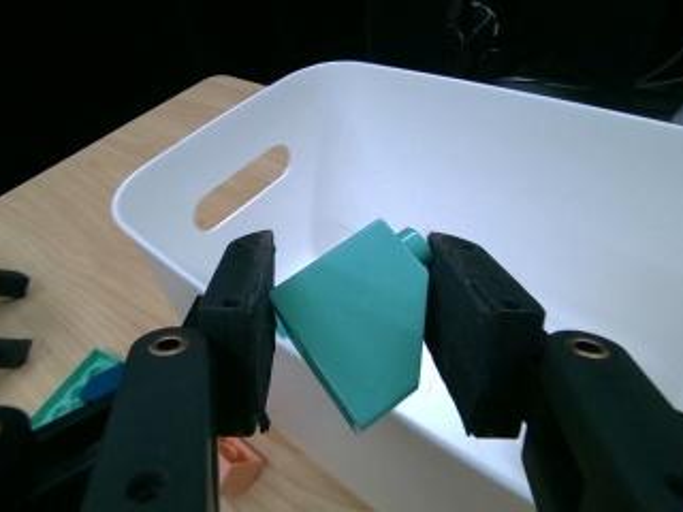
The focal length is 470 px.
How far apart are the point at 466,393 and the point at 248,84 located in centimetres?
62.7

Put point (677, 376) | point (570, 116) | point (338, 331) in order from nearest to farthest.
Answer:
point (338, 331) < point (570, 116) < point (677, 376)

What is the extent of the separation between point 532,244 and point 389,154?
0.107m

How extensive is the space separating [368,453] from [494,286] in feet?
0.378

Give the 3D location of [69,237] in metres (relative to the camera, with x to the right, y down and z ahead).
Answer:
(-0.268, -0.018, 0.438)

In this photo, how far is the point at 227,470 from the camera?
23.4 cm

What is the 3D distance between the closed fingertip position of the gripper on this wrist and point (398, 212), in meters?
0.238

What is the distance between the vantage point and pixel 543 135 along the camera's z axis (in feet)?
0.805

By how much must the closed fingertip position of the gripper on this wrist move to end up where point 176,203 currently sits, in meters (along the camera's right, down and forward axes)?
(-0.094, -0.036, 0.141)

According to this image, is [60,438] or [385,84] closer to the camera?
[60,438]

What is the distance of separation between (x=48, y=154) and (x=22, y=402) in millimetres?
679

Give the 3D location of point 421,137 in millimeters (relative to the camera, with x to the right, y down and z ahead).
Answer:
(49, -74, 293)

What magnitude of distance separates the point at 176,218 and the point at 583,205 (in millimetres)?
221

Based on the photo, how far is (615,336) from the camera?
0.282 m

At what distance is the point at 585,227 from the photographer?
258 millimetres

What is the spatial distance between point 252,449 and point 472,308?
0.760ft

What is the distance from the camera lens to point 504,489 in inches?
4.55

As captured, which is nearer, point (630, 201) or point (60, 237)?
point (630, 201)

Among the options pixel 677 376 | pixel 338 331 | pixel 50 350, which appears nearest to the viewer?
pixel 338 331

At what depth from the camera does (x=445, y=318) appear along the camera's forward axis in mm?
91

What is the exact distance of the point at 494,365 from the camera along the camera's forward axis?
7.6 centimetres

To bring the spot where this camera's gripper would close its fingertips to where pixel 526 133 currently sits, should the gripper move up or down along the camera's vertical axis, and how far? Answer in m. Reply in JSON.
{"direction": "up", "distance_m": 0.071}

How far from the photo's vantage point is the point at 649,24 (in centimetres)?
128.6

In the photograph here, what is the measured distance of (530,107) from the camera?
9.51 inches

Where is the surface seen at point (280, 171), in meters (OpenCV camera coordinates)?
(-0.063, -0.087, 0.476)

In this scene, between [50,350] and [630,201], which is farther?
[50,350]

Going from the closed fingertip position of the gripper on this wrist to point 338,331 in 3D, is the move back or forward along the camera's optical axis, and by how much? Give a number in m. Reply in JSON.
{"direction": "back", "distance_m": 0.019}
